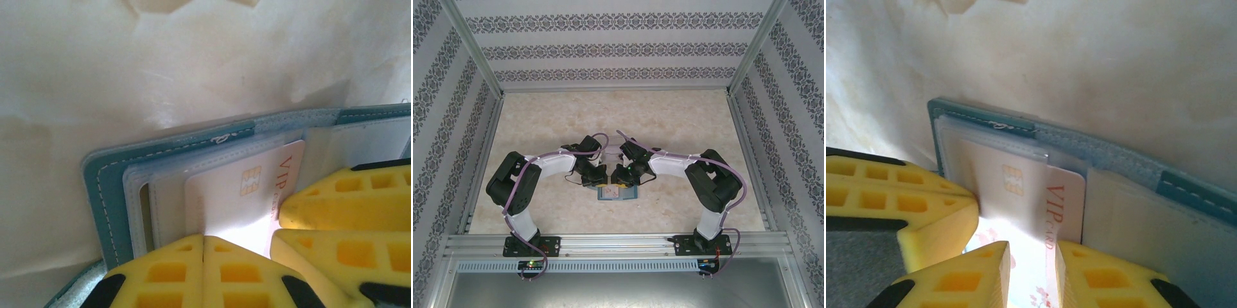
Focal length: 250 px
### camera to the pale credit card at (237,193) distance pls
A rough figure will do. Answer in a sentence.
The camera is 92mm from the pale credit card at (237,193).

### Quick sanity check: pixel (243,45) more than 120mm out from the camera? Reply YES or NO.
NO.

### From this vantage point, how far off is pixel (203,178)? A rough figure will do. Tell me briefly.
About 80mm.

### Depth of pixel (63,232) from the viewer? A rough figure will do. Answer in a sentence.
That's 74mm.

